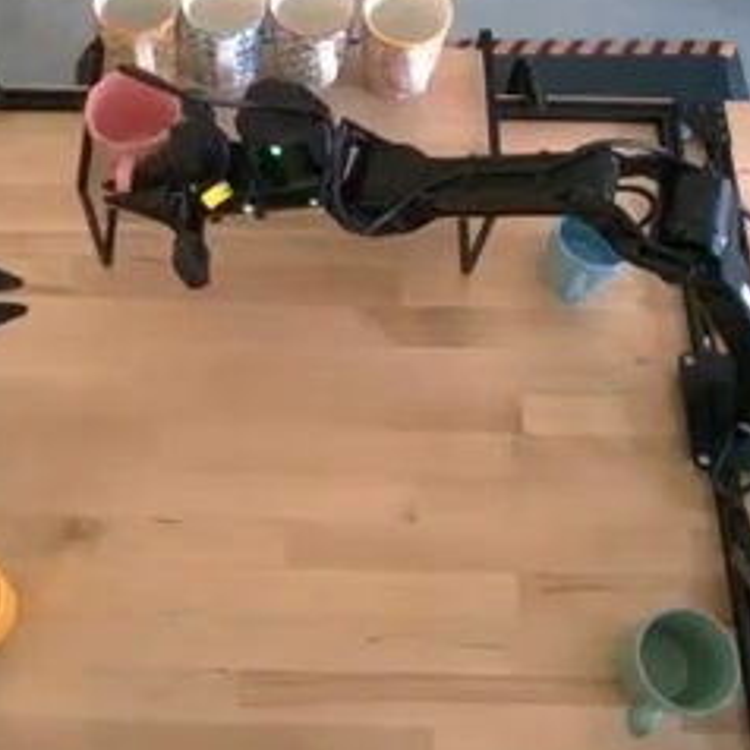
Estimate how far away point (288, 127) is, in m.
0.798
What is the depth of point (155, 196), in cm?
89.5
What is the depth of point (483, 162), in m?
0.804
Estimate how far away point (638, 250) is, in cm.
75.0
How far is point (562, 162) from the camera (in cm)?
76.5
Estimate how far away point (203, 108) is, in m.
0.913
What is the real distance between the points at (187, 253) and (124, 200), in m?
0.102
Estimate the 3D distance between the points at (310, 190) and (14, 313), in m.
0.270
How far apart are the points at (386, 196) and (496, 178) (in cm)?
9.2
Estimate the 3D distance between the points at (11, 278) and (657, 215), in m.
0.500
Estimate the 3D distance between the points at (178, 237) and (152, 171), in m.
0.087
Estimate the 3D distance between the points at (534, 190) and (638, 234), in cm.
8.2
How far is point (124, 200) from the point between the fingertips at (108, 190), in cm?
2.5
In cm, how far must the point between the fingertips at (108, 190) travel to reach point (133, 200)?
3.6
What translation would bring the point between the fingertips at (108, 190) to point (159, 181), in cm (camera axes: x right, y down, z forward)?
4.7, -0.9, -0.1
